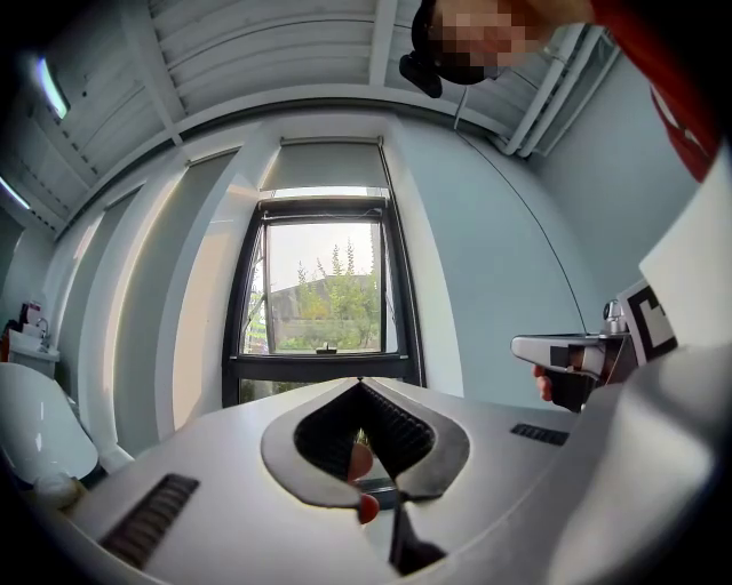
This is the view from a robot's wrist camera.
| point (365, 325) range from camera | 998 millimeters |
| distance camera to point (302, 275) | 949 millimeters |
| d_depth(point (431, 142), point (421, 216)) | 215 millimeters |
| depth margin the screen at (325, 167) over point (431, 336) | 372 millimeters |
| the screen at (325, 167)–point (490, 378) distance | 1272 millimeters |
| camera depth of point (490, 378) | 370 millimeters |
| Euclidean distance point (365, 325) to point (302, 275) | 460 millimeters |
